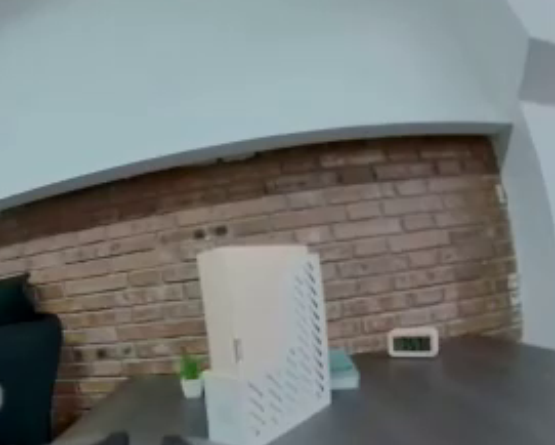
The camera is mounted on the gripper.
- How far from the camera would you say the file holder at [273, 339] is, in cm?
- 49.7 cm
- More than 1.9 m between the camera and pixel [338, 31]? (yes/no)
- no
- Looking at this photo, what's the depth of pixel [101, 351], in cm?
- 83.0 cm
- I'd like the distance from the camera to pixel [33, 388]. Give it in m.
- 0.623 m
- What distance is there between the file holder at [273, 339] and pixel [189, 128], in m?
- 0.660 m
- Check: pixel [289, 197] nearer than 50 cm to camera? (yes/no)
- no
